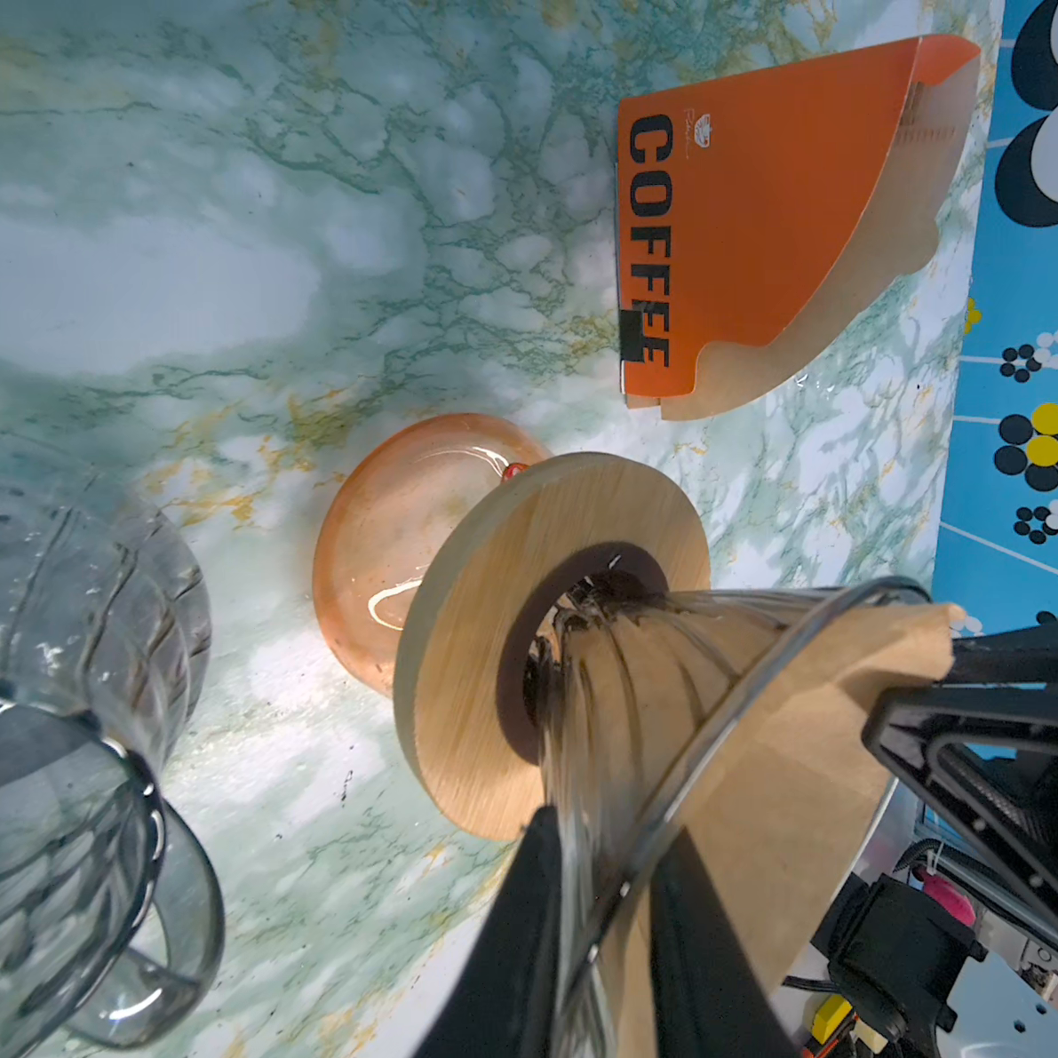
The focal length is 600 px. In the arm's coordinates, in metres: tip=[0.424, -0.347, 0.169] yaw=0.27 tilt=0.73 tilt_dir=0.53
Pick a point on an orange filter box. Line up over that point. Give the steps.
Orange filter box: pixel (789, 171)
Where the gripper would land: (439, 683)
Error right in the image ≈ 0.137 m
Error up in the image ≈ 0.114 m
Image right, in the arm's axes = (cos(yaw), sin(yaw)) = (cos(0.27), sin(0.27)) = (0.964, 0.267)
Image up, in the arm's axes = (-sin(yaw), cos(yaw)) = (-0.267, 0.964)
Move = error right × image right + error up × image up = 0.137 × (0.964, 0.267) + 0.114 × (-0.267, 0.964) = (0.102, 0.146) m
Goal = tip + move = (0.424, -0.347) + (0.102, 0.146) = (0.526, -0.201) m
Length of the move = √(0.102² + 0.146²) = 0.178 m
Lined up already (within 0.02 m)? 0.178 ≥ 0.02, so no
